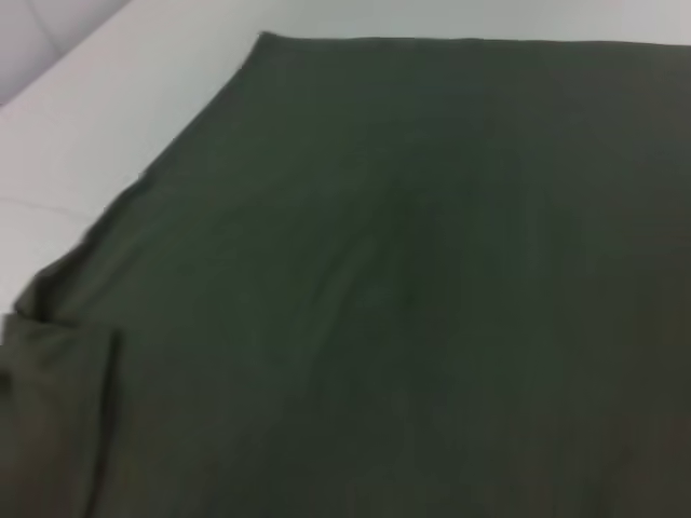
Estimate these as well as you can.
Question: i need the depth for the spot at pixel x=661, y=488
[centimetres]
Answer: 31.0

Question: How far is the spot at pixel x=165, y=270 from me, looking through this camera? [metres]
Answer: 0.512

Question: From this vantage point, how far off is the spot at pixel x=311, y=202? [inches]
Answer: 20.6

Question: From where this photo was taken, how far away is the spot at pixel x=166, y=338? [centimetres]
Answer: 46.1

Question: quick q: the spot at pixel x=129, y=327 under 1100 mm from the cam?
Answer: Yes

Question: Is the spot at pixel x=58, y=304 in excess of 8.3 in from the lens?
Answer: Yes

